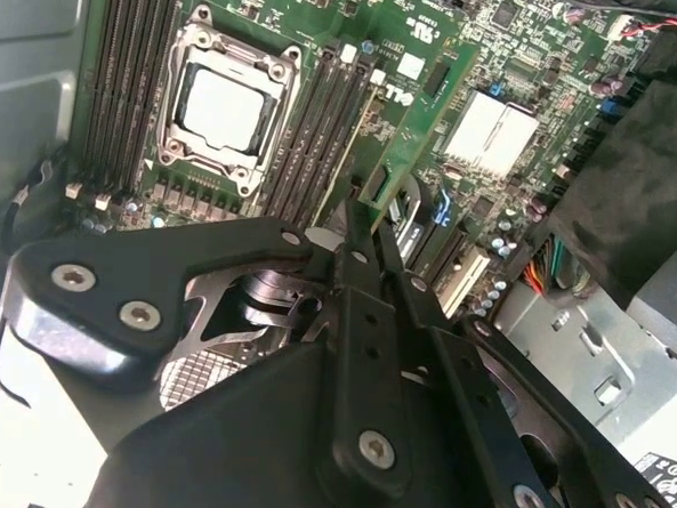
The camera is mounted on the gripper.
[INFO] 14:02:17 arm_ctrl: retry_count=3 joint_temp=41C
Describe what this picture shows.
A black robotic gripper is held over the inside of an open computer, with a green circuit board, memory slots and a silver processor socket in view.

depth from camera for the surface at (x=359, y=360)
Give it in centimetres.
8.2 cm

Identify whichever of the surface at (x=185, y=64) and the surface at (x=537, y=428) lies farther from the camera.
the surface at (x=185, y=64)

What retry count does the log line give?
3

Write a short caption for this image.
Black gripper above an open computer's motherboard

